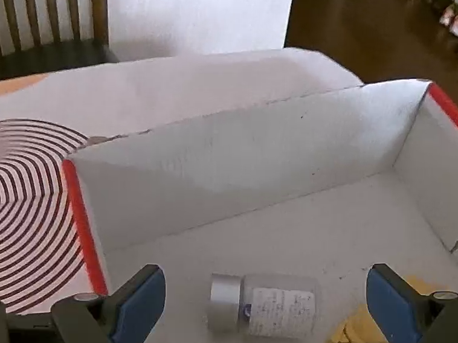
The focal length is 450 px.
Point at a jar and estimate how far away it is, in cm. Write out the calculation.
Pixel: (269, 306)
Edge pixels: (210, 300), (316, 309)
Apparent size = √((316 - 210)² + (309 - 300)²) = 106 px
Actual size ≈ 6.7 cm
Distance = focal length · actual size / apparent size = 450 · 6.7 / 106 = 28.4 cm
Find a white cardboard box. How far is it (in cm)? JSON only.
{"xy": [326, 186], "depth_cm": 39.0}
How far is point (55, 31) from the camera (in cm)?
102.9
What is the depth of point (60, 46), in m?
1.041
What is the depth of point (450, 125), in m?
0.331
